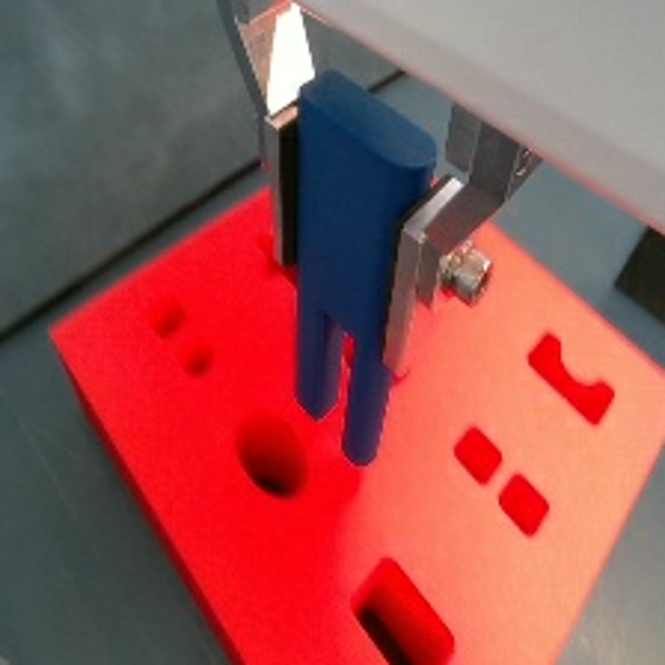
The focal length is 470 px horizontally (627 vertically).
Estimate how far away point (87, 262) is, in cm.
29.6
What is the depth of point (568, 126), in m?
0.07
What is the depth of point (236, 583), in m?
0.18
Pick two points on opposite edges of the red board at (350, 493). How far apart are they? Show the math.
True size ≈ 23.8 cm
Edges: (194, 587), (617, 334)
Size in the image = √((617 - 194)² + (587 - 334)²) = 493 px
